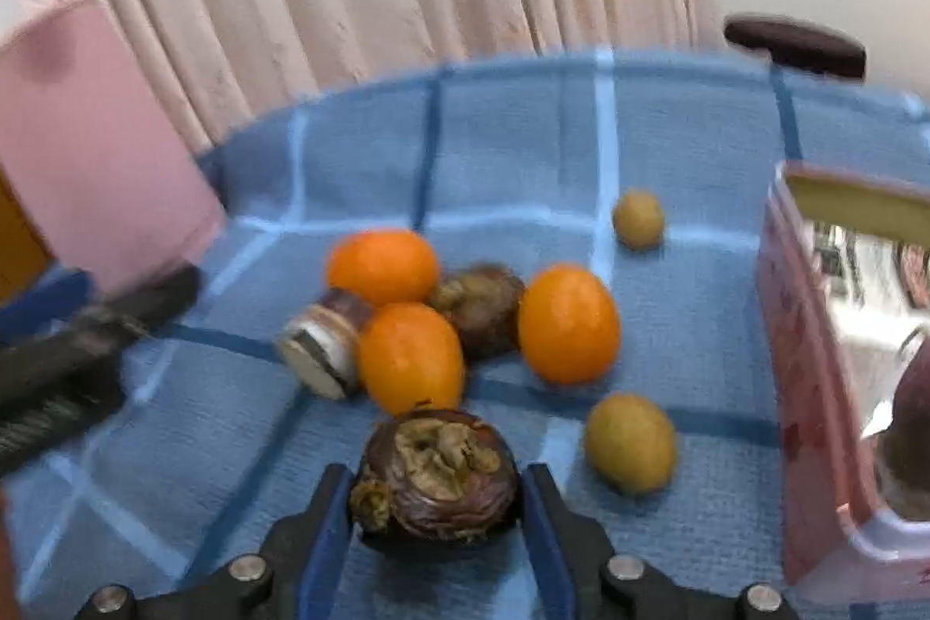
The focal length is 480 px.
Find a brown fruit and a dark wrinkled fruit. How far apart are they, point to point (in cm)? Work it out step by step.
Brown fruit: pixel (479, 307), depth: about 17.0 cm
Dark wrinkled fruit: pixel (436, 487), depth: about 10.4 cm
Difference in the image plane: about 4.9 cm
Depth difference = 17.0 - 10.4 = 6.6 cm
Straight-line distance = sqrt(difference in the image plane^2 + depth difference^2) = sqrt(4.9^2 + 6.6^2) = 8.2 cm
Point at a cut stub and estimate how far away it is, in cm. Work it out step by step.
Location: (326, 341)
Edges: (314, 393), (329, 289)
Apparent span = sqrt((329 - 314)^2 + (393 - 289)^2) = 105 px
Physical span: about 3.9 cm
Distance = focal length * physical span / apparent span = 480 * 3.9 / 105 = 17.8 cm
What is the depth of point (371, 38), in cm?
94.2
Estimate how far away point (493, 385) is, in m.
0.167
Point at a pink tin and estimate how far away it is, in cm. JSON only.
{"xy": [816, 385], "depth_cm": 9.6}
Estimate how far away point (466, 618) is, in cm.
11.4
